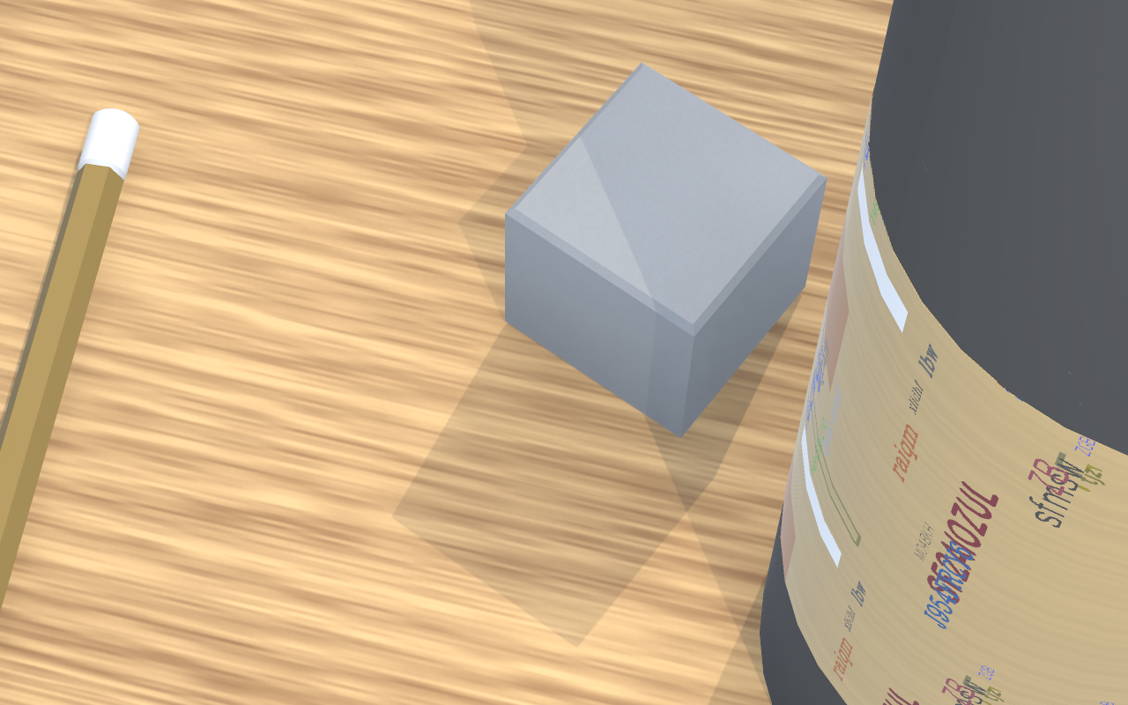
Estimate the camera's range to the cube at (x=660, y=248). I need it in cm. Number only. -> 44.6
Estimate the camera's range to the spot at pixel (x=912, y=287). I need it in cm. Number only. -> 31.0
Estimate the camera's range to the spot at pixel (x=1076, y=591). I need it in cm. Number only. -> 33.3
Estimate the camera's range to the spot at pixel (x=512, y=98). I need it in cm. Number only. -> 50.9
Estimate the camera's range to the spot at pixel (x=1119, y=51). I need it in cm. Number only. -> 24.6
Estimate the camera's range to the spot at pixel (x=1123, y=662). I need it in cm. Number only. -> 34.8
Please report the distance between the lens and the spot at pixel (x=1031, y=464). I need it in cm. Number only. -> 31.3
